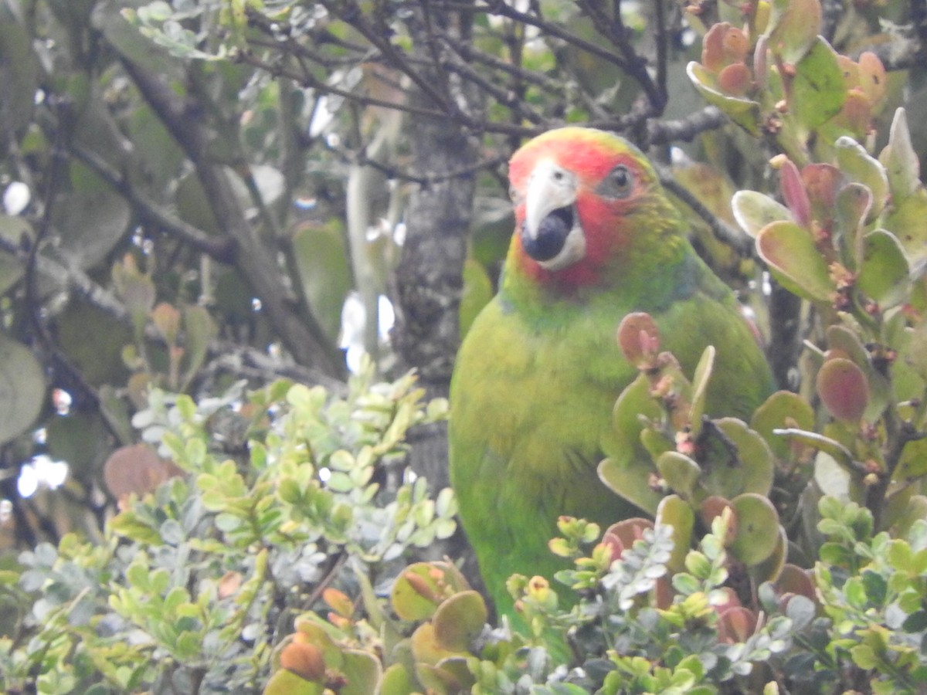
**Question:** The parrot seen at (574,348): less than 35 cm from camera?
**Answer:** no

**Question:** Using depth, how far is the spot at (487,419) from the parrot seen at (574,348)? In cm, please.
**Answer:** 3.2 cm

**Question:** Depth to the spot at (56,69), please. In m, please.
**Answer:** 0.597 m

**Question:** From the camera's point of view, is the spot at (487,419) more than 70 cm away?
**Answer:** no

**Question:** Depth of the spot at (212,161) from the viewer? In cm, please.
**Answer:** 59.1 cm

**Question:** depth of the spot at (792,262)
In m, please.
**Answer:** 0.382 m

